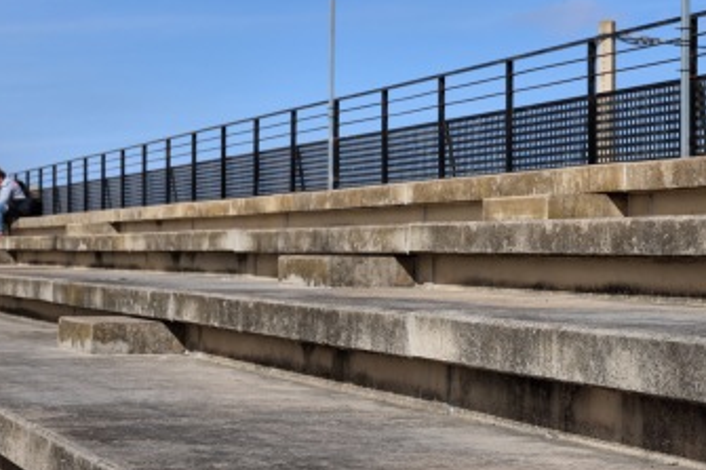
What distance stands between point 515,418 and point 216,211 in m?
11.7

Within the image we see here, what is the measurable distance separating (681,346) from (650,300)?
2483mm

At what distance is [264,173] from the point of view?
19804 millimetres

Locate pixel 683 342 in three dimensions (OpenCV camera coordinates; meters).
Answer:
(0.81, 0.26, 3.54)

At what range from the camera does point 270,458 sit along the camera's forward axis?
3.85 metres

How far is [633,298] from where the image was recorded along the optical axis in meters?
6.13

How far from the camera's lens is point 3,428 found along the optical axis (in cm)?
485

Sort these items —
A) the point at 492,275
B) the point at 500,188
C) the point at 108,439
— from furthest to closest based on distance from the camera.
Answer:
1. the point at 500,188
2. the point at 492,275
3. the point at 108,439

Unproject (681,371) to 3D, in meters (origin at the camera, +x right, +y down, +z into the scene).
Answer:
(0.81, 0.34, 3.55)

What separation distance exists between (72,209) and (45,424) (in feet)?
88.1

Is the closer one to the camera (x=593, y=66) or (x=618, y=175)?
(x=618, y=175)

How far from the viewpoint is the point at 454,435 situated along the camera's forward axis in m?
4.30

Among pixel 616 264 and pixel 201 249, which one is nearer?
pixel 616 264

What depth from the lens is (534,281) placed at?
694cm

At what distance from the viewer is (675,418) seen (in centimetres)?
377

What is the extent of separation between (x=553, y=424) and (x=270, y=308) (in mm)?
2007

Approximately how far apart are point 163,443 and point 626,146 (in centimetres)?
754

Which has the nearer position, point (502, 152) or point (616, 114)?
point (616, 114)

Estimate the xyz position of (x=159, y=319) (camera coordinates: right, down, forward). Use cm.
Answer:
(-105, 46, 765)

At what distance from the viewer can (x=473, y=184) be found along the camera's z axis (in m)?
9.98

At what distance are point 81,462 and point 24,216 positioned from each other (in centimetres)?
2493

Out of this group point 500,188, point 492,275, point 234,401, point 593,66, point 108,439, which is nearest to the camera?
point 108,439

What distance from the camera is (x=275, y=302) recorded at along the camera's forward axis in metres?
6.05
